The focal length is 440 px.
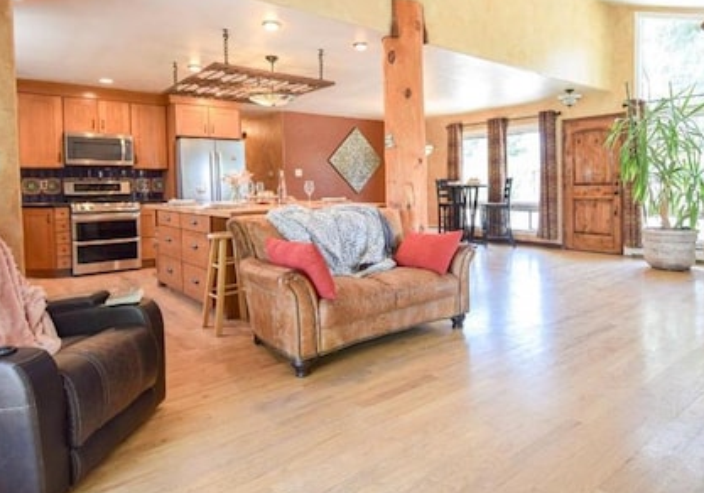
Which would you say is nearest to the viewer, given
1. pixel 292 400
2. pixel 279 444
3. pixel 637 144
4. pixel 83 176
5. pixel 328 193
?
pixel 279 444

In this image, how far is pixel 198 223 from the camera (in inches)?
162

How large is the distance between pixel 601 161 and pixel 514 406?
546 cm

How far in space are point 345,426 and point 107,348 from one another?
103 cm

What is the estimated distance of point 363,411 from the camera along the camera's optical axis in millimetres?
2207

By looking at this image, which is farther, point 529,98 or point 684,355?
point 529,98

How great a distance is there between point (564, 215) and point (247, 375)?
5.95 m

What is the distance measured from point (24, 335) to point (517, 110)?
24.2 feet

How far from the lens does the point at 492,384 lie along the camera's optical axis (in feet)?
7.71

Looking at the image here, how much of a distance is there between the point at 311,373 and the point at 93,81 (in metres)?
5.17

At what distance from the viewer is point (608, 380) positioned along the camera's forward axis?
89.3 inches

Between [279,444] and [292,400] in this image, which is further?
[292,400]

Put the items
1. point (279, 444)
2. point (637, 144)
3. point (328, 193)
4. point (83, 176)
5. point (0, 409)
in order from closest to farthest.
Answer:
point (0, 409) → point (279, 444) → point (637, 144) → point (83, 176) → point (328, 193)

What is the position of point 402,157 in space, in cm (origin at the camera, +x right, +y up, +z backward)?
(48, 80, -384)

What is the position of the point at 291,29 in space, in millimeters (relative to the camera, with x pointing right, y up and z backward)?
(-487, 1835, -3642)

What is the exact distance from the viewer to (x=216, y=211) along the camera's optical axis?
392cm

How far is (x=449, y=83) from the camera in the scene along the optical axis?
5565 millimetres

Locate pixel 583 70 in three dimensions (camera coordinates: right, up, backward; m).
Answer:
(3.17, 2.41, -5.42)

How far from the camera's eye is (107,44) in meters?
4.27

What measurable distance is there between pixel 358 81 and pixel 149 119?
10.1ft

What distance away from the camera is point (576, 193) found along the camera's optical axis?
659 centimetres

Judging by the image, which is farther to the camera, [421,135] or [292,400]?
[421,135]

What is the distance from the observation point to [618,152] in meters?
5.93
